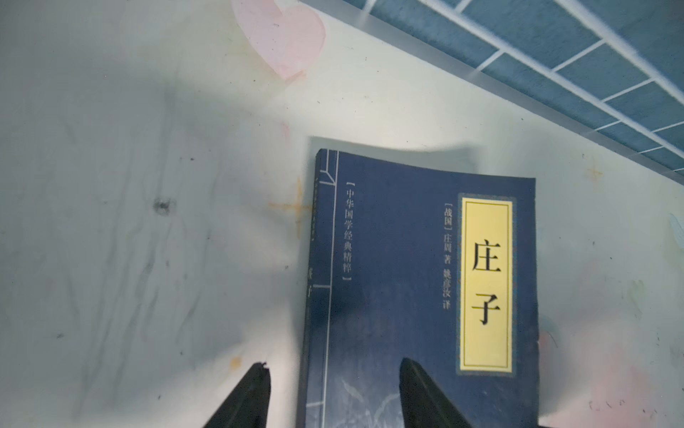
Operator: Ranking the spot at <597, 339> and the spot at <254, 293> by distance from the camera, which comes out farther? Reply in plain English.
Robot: Between the spot at <254, 293> and the spot at <597, 339>, the one that lies farther from the camera is the spot at <597, 339>.
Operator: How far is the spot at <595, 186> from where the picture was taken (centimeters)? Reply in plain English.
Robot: From the viewpoint of this photo, the spot at <595, 186> is 25.2 centimeters away.
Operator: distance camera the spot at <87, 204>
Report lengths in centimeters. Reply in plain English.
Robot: In this image, the depth of the spot at <87, 204> is roughly 9.6 centimeters.
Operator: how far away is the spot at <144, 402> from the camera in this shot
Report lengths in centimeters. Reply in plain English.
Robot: The z-distance from the camera to the spot at <144, 402> is 9.5 centimeters.
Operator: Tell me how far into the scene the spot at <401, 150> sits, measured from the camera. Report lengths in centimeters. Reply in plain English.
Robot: The spot at <401, 150> is at a depth of 15.9 centimeters.
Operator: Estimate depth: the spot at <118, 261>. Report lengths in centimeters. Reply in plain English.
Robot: The spot at <118, 261> sits 9.8 centimeters from the camera.
